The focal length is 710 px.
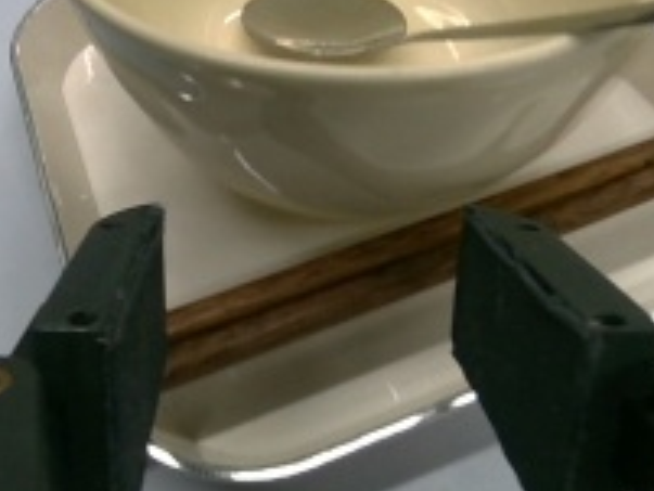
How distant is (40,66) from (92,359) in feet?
0.46

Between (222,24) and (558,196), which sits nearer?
(558,196)

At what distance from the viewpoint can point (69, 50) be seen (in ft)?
0.62

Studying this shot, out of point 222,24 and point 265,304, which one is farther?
point 222,24

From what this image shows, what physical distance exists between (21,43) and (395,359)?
0.12m

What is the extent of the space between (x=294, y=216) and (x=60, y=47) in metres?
0.09

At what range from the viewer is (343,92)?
0.10 metres

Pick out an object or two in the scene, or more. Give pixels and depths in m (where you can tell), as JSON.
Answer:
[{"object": "metal spoon", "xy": [330, 17], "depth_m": 0.173}, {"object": "wooden chopsticks", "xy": [447, 235]}]

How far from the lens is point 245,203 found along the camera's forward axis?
163mm

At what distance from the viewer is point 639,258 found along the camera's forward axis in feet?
0.51

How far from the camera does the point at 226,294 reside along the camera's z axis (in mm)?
122

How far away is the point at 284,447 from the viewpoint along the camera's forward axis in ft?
0.43

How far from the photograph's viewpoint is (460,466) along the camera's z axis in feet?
0.44

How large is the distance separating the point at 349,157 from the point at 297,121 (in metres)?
0.01

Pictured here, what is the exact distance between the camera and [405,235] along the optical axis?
13.1 cm

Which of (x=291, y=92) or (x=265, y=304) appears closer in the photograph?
(x=291, y=92)

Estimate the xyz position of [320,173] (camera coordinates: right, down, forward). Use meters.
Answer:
(-0.001, -0.012, 0.118)

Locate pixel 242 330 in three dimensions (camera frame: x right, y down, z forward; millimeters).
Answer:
(-15, 14, 120)
